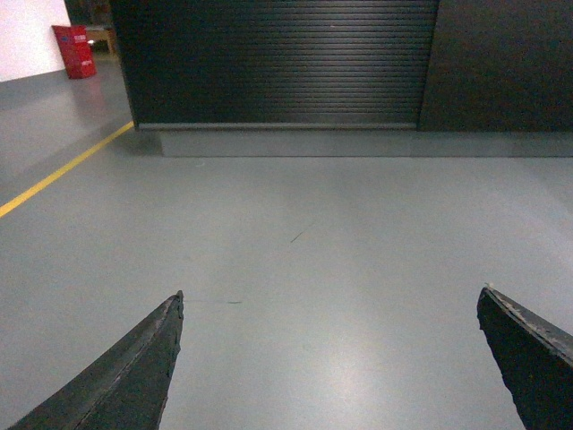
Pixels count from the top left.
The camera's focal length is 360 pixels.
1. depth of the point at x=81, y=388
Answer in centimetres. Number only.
6.8
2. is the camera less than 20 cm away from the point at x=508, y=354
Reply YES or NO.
YES
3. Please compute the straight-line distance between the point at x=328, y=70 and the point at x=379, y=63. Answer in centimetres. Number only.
22.2
